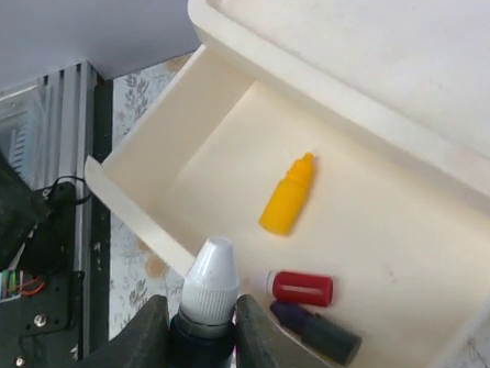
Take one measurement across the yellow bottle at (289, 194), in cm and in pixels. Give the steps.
Real size ~ 6.2 cm
Edge pixels: (271, 232), (310, 154)
Size in pixels = sqrt((310 - 271)**2 + (232 - 154)**2) = 87 px
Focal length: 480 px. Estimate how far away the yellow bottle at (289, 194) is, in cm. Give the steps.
Distance from the camera = focal length * real size / size in pixels = 480 * 6.2 / 87 = 34.2 cm
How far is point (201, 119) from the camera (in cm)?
36.5
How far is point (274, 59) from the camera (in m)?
0.278
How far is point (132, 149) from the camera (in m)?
0.333
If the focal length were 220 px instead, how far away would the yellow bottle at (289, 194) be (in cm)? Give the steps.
Distance from the camera = focal length * real size / size in pixels = 220 * 6.2 / 87 = 15.7 cm
